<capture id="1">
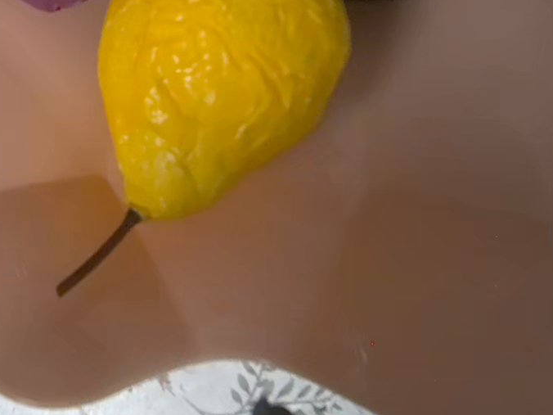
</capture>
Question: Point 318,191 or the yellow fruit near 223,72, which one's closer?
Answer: The yellow fruit near 223,72.

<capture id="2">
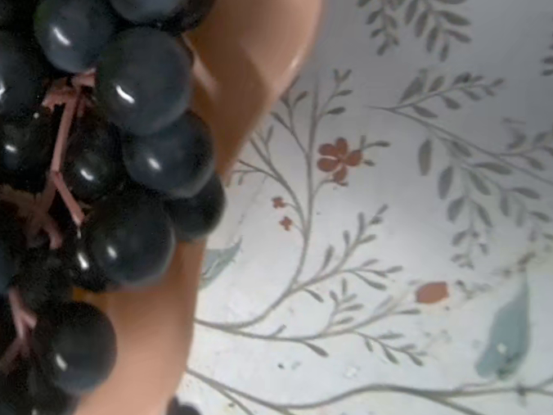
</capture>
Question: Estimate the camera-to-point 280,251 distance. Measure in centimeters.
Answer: 19.8 centimeters.

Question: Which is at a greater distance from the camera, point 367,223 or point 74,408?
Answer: Point 367,223.

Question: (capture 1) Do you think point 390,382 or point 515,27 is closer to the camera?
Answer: Point 390,382.

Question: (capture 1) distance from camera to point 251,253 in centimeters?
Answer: 14.2 centimeters.

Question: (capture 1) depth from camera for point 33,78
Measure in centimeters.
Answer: 13.6 centimeters.

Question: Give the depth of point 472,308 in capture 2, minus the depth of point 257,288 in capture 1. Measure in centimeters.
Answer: 7.0 centimeters.

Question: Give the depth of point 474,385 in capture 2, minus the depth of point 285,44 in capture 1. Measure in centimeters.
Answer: 10.2 centimeters.

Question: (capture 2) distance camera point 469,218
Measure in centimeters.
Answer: 20.4 centimeters.

